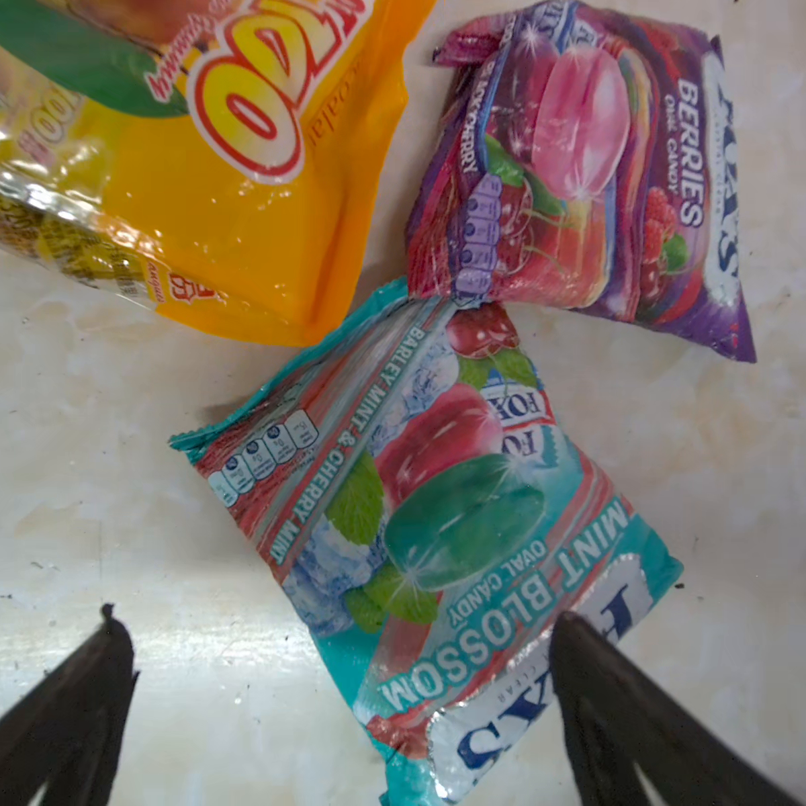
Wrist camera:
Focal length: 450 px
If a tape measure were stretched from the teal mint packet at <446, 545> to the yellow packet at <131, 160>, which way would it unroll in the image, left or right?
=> left
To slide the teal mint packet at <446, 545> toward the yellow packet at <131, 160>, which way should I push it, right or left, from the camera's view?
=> left
